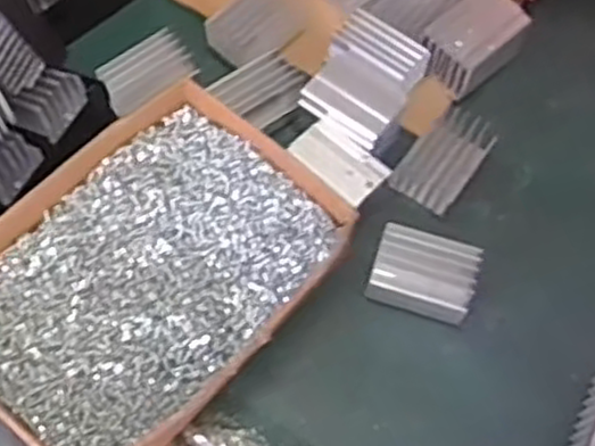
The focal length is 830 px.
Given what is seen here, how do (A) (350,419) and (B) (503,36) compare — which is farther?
(B) (503,36)

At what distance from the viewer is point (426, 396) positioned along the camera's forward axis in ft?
1.510

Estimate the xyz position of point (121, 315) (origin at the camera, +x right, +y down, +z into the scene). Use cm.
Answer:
(-9.5, 5.0, 44.5)

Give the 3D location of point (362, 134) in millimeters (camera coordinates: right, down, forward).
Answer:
(38, -52, 493)

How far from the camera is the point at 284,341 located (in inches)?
18.23

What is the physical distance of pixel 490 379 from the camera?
468 mm

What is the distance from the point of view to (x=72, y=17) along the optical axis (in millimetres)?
546

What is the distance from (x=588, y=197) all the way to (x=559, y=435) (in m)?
0.149

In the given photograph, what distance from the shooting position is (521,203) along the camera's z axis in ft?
1.685

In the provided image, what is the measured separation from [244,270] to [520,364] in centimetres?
16.4

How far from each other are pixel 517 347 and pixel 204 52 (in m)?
0.275

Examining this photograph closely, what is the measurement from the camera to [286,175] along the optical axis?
0.481 m

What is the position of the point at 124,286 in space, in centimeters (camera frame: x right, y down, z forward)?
(-9.7, 3.5, 45.9)

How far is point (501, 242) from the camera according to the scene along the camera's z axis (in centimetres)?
50.0

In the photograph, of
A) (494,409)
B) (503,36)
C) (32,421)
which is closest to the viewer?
(32,421)

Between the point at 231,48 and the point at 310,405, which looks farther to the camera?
the point at 231,48

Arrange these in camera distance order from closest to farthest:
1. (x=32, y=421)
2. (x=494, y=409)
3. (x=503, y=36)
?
(x=32, y=421) → (x=494, y=409) → (x=503, y=36)

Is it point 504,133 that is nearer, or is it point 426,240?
point 426,240

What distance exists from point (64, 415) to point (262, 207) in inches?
6.18

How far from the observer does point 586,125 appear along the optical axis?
1.743ft

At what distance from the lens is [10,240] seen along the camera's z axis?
1.499 feet

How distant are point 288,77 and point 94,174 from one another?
13.8 centimetres

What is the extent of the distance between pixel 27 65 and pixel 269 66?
0.152m
